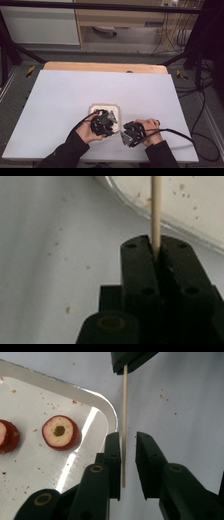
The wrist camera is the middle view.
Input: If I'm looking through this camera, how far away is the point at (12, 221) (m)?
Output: Around 0.121 metres
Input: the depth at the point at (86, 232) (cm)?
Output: Around 14.2 centimetres
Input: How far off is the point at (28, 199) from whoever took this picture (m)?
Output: Around 0.123 metres
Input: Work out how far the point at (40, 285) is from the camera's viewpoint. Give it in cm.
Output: Around 13.3 centimetres
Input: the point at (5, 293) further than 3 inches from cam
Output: Yes
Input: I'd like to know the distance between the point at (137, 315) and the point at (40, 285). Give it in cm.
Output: Around 6.4 centimetres
